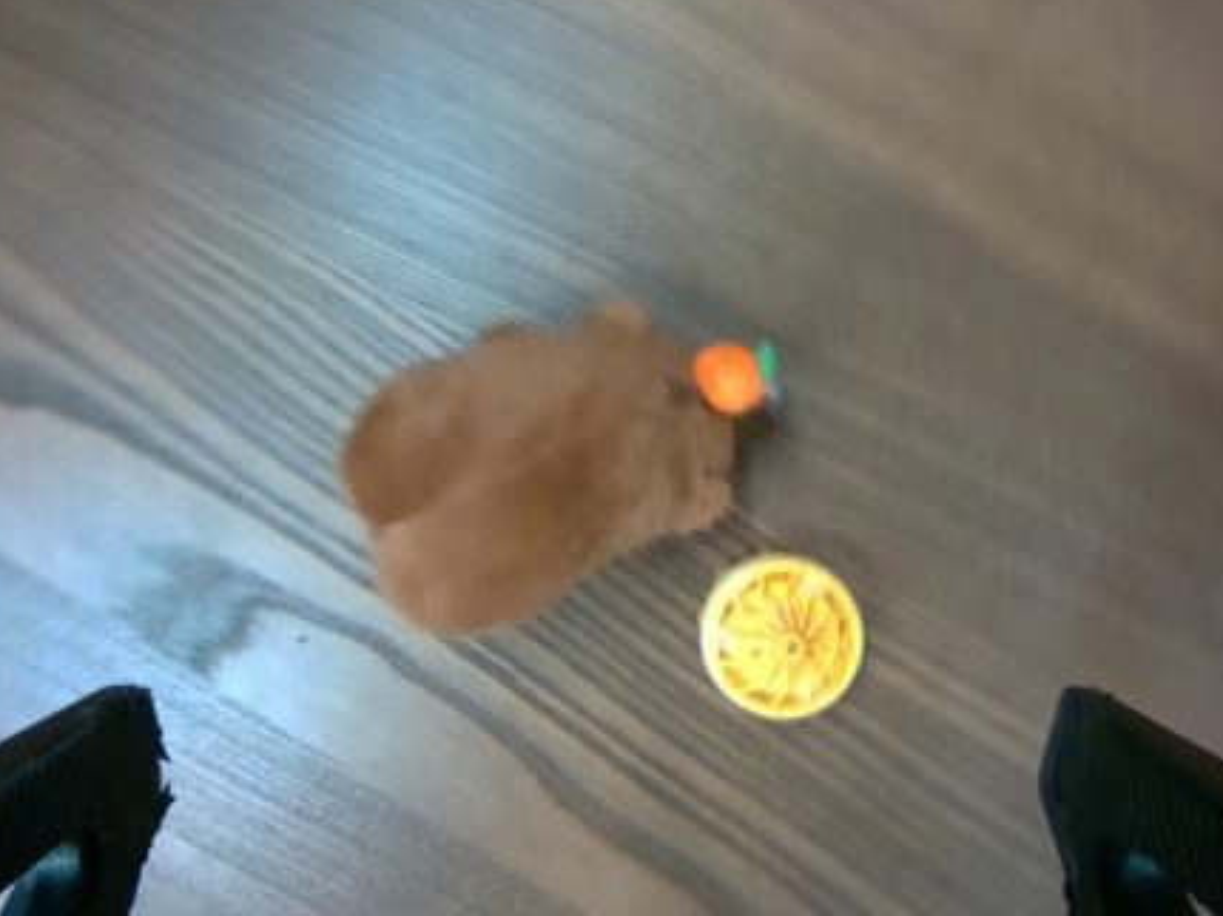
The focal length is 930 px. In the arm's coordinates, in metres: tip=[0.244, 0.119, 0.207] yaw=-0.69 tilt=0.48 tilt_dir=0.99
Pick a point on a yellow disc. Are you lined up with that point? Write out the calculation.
Yellow disc: pixel (780, 615)
Spot straight below the gripper: (635, 537)
Offset right in the picture ~ 0.046 m
Offset up in the picture ~ -0.029 m
Picture right, in the arm's axes = (cos(yaw), sin(yaw)) = (cos(-0.69), sin(-0.69)) = (0.771, -0.637)
Picture up, in the arm's axes = (-sin(yaw), cos(yaw)) = (0.637, 0.771)
Move = offset right * picture right + offset up * picture up = 0.046 * (0.771, -0.637) + (-0.029) * (0.637, 0.771) = (0.017, -0.052) m
New position = tip + move = (0.244, 0.119) + (0.017, -0.052) = (0.261, 0.067) m
Length of the move = sqrt(0.017**2 + (-0.052)**2) = 0.055 m
Lined up (within 0.02 m)? 0.055 >= 0.02, so no
